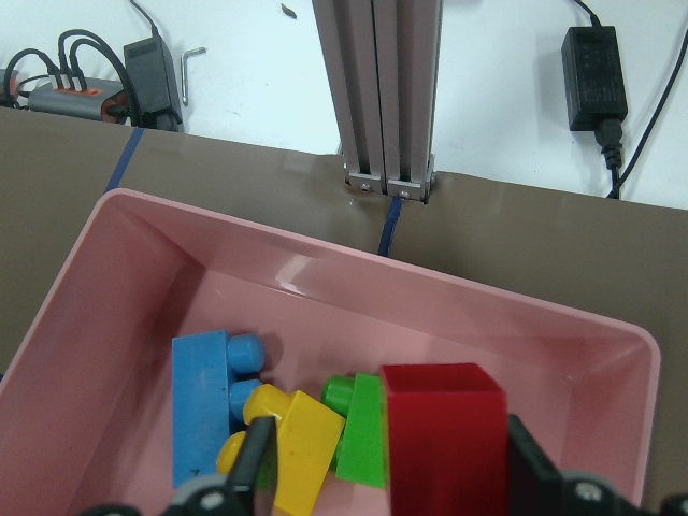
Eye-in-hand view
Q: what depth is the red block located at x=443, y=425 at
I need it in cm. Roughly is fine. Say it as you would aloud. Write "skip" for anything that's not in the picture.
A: Fourteen centimetres
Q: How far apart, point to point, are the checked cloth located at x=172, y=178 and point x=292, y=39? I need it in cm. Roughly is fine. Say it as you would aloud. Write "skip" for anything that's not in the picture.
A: skip
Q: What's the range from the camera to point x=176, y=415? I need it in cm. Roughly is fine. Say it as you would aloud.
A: Thirty-two centimetres
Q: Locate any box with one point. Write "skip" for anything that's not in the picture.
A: x=140, y=253
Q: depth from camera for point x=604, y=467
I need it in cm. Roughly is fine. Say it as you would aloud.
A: Twenty-five centimetres
